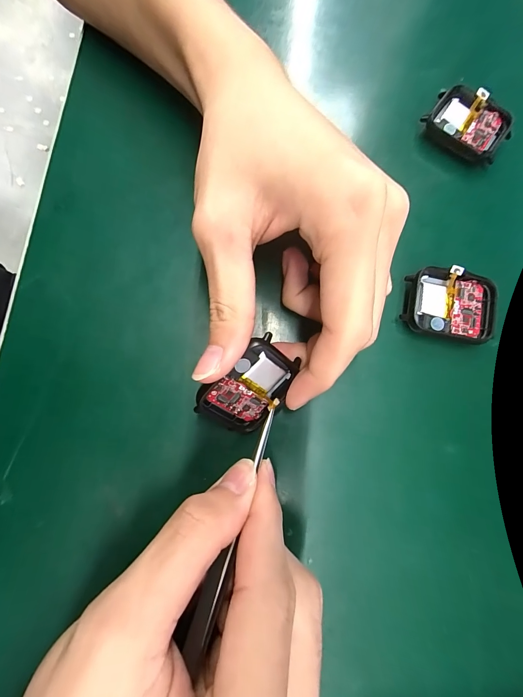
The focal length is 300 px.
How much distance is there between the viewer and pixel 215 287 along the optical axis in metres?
0.123

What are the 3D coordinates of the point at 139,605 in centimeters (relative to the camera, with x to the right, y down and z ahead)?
(-3.7, 7.7, 9.2)

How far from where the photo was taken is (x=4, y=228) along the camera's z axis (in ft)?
3.258

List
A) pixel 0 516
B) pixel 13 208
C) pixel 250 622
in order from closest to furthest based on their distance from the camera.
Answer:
pixel 250 622 < pixel 0 516 < pixel 13 208

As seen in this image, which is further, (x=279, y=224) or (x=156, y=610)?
(x=279, y=224)

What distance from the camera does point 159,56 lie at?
157 millimetres

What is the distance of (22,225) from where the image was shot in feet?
3.334

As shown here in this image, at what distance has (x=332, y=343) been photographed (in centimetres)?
11.8

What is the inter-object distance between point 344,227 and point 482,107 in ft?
0.550

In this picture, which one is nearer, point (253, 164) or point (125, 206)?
point (253, 164)

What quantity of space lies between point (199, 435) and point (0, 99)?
152.4 centimetres

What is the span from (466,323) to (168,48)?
0.667ft

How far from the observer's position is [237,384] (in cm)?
13.9

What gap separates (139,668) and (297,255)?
0.162 metres

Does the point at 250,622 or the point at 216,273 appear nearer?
the point at 250,622

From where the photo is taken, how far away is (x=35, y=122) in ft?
3.358

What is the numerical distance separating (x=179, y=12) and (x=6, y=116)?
134.6cm

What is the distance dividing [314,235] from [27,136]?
137.8 cm

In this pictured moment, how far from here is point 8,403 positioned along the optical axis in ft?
0.515

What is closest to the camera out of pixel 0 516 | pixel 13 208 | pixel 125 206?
pixel 0 516

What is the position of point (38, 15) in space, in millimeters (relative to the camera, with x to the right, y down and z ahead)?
(-814, -1218, 1114)

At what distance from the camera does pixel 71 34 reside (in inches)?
43.08

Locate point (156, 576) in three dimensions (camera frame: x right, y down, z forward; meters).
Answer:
(-0.033, 0.073, 0.097)
